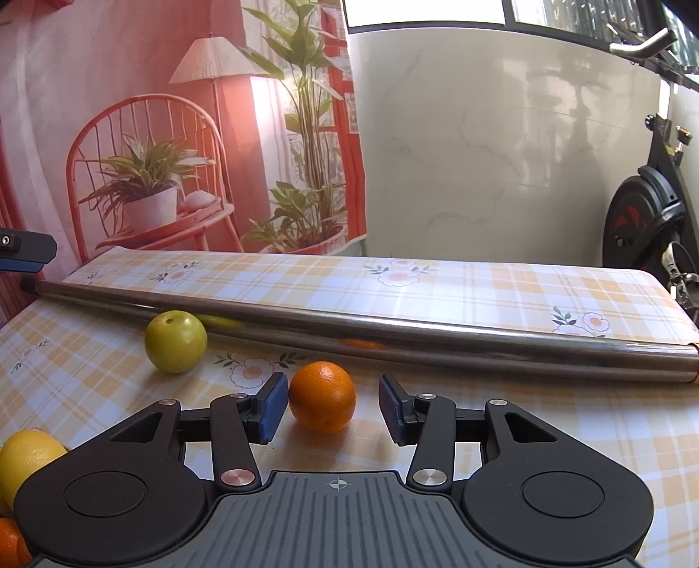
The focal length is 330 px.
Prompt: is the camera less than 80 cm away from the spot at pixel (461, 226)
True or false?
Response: false

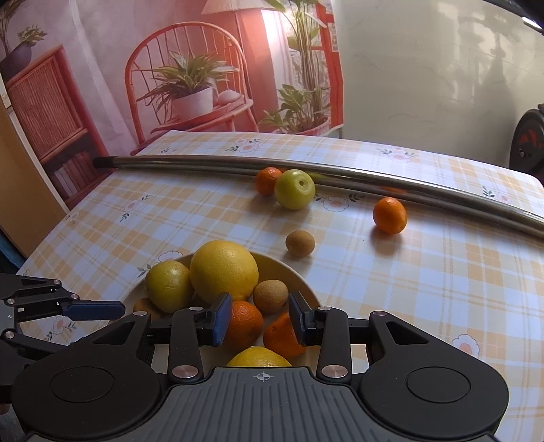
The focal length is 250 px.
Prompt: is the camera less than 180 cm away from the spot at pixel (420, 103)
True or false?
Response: true

